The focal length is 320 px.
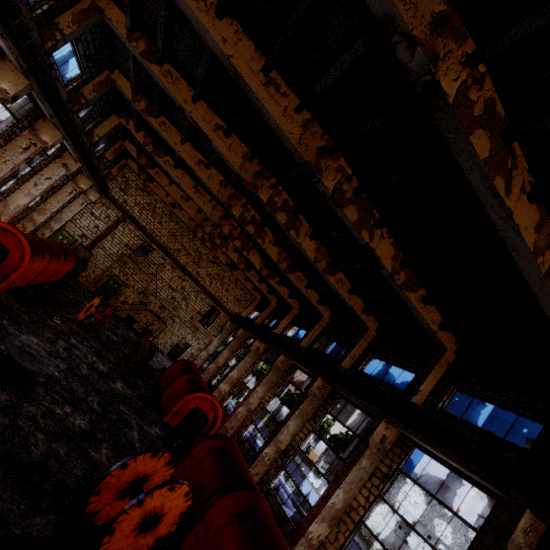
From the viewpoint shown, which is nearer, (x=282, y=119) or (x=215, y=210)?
(x=282, y=119)

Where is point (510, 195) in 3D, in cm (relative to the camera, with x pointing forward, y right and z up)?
(628, 453, 152)

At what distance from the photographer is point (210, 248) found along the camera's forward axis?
30800 mm

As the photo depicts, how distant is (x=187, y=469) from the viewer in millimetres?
10138

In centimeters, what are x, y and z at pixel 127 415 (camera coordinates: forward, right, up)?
(1216, -587, -559)

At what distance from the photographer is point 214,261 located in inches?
1235

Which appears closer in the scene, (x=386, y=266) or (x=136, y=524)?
(x=136, y=524)

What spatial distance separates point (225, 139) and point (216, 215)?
9.27 metres

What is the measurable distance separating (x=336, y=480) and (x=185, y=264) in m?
23.8

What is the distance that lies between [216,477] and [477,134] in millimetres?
10520

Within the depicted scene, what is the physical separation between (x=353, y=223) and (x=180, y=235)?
75.4 ft

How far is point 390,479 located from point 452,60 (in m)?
11.5

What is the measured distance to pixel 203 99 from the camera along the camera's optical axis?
12.8 meters

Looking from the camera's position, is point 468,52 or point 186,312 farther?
point 186,312

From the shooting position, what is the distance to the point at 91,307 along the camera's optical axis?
1691 centimetres

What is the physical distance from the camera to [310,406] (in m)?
15.0

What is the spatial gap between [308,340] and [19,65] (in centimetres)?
1773

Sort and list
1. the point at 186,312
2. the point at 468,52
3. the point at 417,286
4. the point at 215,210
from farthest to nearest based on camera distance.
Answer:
the point at 186,312 → the point at 215,210 → the point at 417,286 → the point at 468,52

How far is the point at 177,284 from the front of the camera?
98.5 ft

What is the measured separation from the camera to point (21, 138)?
1423cm

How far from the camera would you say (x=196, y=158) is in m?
17.2

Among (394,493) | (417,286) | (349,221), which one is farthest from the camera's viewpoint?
(394,493)

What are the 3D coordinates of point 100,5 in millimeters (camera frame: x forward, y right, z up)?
(11458, -6149, 9427)
